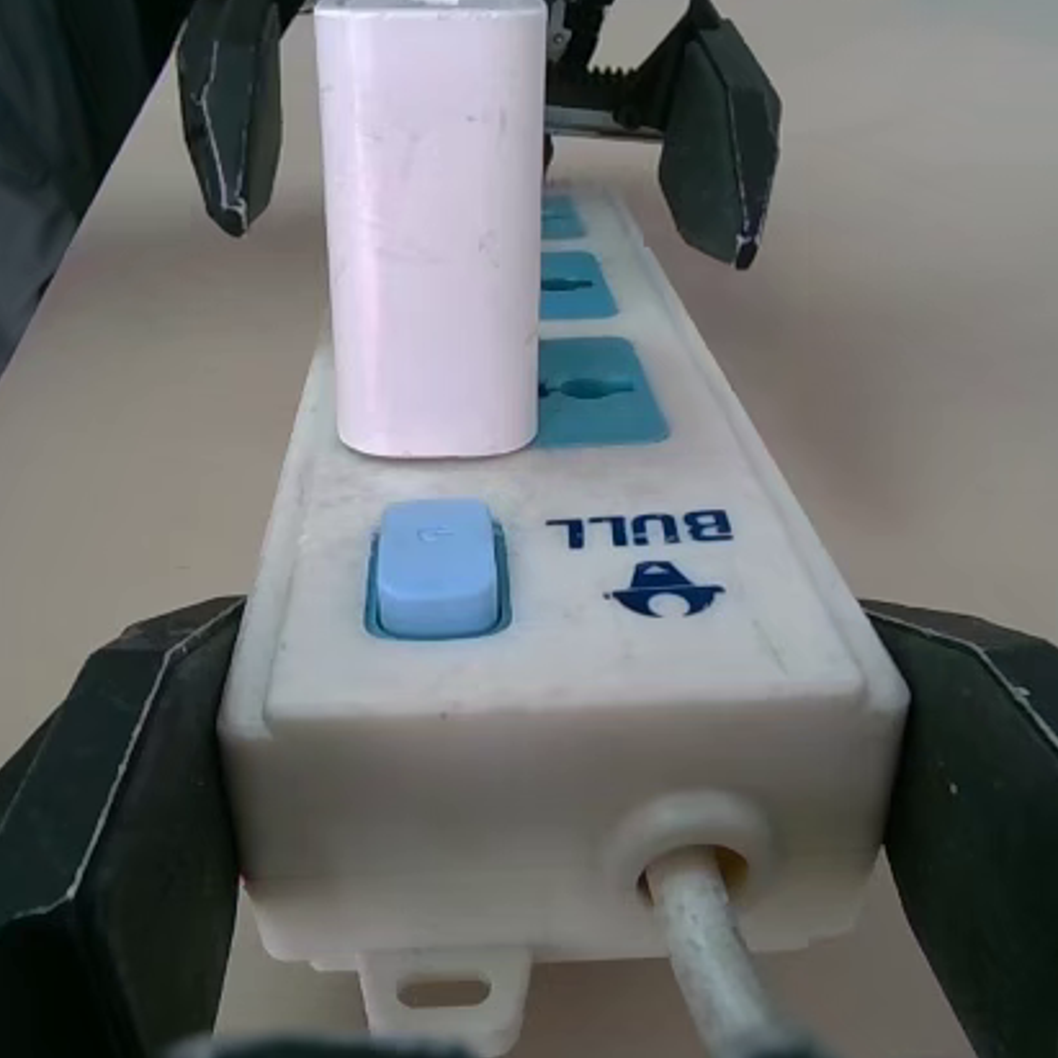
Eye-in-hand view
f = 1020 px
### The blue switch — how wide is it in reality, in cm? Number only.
1.2

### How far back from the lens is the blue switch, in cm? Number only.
8.9

